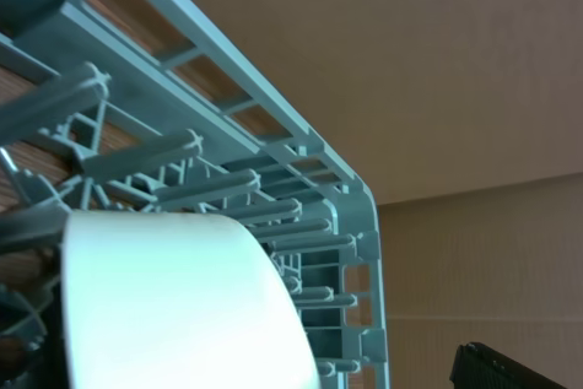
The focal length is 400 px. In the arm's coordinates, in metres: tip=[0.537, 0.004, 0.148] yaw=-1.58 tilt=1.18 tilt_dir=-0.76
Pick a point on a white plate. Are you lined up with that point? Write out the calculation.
White plate: at (190, 360)
Going straight down, the gripper lands at: (264, 362)
Gap right in the picture ≈ -0.023 m
Gap up in the picture ≈ 0.002 m
Picture right, in the arm's axes = (cos(yaw), sin(yaw)) = (cos(-1.58), sin(-1.58)) = (-0.009, -1.000)
Picture up, in the arm's axes = (-sin(yaw), cos(yaw)) = (1.000, -0.009)
Move = gap right * picture right + gap up * picture up = -0.023 * (-0.009, -1.000) + 0.002 * (1.000, -0.009) = (0.002, 0.023) m
Target = tip + move = (0.537, 0.004) + (0.002, 0.023) = (0.539, 0.027) m
Length of the move = sqrt(0.002^2 + 0.023^2) = 0.023 m
Lined up (within 0.02 m)? 0.023 >= 0.02, so no
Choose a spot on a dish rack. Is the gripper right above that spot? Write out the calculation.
Dish rack: at (172, 144)
Going straight down, the gripper lands at: (264, 362)
Gap right in the picture ≈ 0.029 m, after correcting for the viewing angle (in raw pixels, the point is left of the landing spot)
Gap up in the picture ≈ 0.091 m
Picture right, in the arm's axes = (cos(yaw), sin(yaw)) = (cos(-1.58), sin(-1.58)) = (-0.009, -1.000)
Picture up, in the arm's axes = (-sin(yaw), cos(yaw)) = (1.000, -0.009)
Move = gap right * picture right + gap up * picture up = 0.029 * (-0.009, -1.000) + 0.091 * (1.000, -0.009) = (0.091, -0.030) m
Target = tip + move = (0.537, 0.004) + (0.091, -0.030) = (0.628, -0.026) m
Length of the move = sqrt(0.091^2 + (-0.030)^2) = 0.096 m
Lined up (within 0.02 m)? 0.096 >= 0.02, so no
